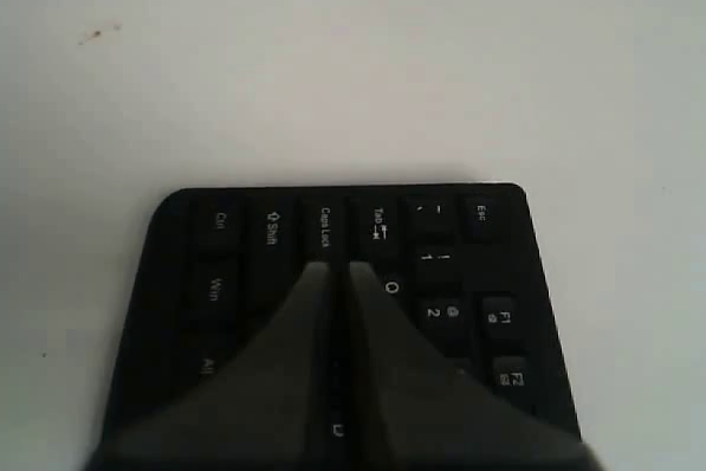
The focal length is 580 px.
what's the forward distance to the keyboard at 226,266 from the fingertips along the gripper's pointing direction
[A] 0.070 m [B] 0.040 m [C] 0.023 m [D] 0.122 m
-> [A]
Sighting down the gripper, is the keyboard at 226,266 within 0.028 m of that line?
[A] Yes [B] No
-> [B]
